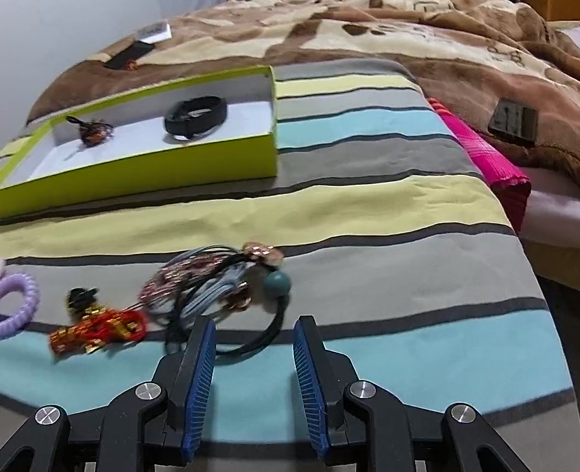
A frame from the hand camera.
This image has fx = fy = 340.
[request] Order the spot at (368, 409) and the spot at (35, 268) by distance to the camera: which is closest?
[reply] the spot at (368, 409)
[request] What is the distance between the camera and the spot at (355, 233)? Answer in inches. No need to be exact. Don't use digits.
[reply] seven inches
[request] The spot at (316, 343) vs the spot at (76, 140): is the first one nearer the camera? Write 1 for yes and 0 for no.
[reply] 1
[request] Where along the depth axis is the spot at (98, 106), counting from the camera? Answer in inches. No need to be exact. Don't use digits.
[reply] twelve inches
